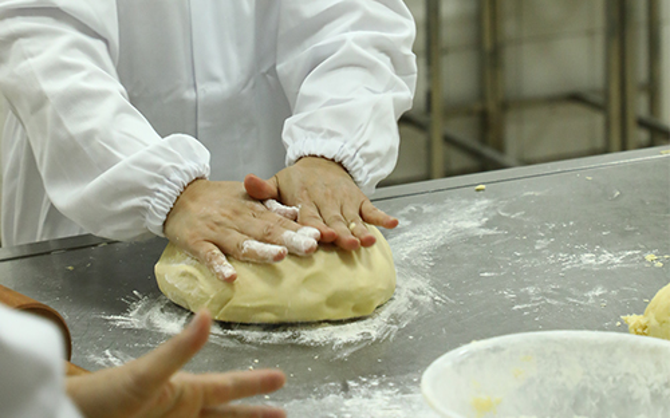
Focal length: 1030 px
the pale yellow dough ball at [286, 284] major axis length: 0.28 m.
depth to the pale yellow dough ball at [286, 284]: 1.23 m.
